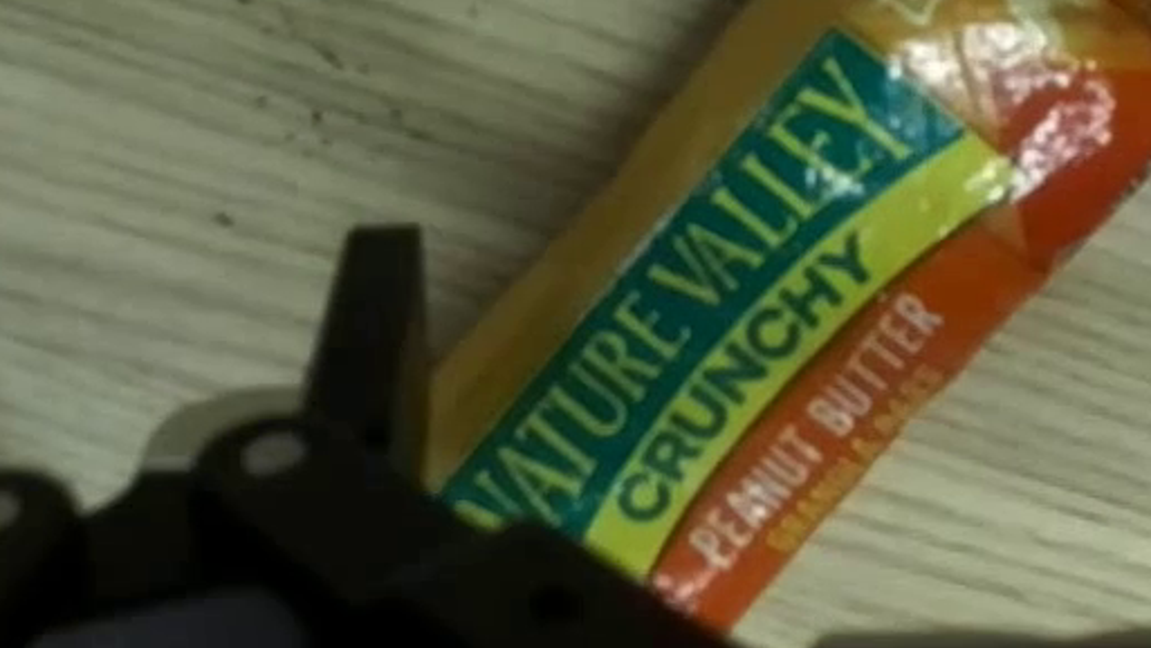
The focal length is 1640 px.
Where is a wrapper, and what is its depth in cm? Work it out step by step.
Location: (950, 88)
Edges: (684, 86), (966, 363)
Span in the image = sqrt((966 - 684)^2 + (363 - 86)^2) = 395 px
Real span ≈ 4.0 cm
Depth = focal length * real span / span in the image = 1640 * 4.0 / 395 = 16.6 cm
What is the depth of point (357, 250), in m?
0.15
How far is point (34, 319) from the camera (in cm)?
18.0
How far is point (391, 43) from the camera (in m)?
0.18
